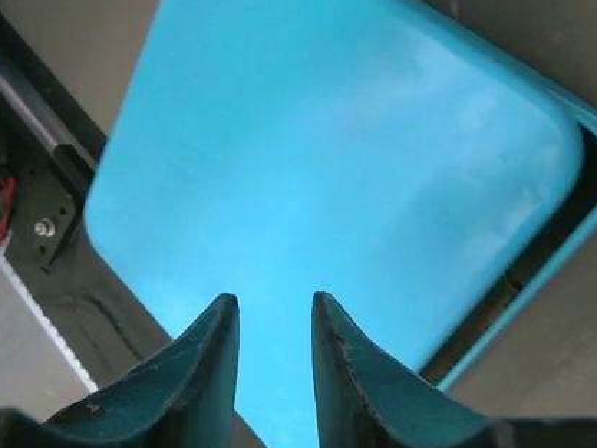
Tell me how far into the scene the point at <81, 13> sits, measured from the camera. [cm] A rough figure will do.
36

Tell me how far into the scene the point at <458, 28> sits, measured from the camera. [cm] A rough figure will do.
19

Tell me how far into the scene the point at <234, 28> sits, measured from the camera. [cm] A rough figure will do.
22

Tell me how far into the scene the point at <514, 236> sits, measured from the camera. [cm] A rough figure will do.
18

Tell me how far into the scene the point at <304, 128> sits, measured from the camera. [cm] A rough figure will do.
21

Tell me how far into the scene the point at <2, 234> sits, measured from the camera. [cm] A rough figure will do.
43

